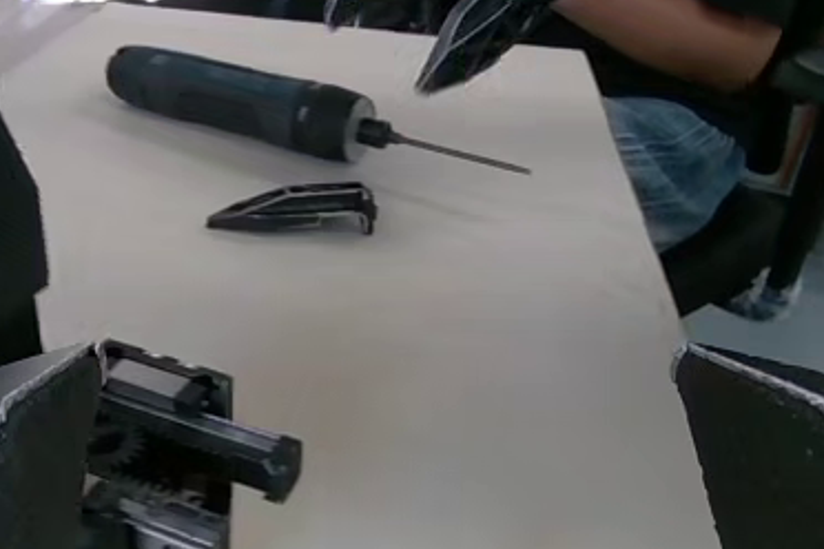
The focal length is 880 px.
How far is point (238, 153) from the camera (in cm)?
48.4
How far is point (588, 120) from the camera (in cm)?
63.0
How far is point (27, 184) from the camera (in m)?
0.181
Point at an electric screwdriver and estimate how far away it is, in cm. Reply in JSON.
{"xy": [302, 116], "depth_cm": 47.4}
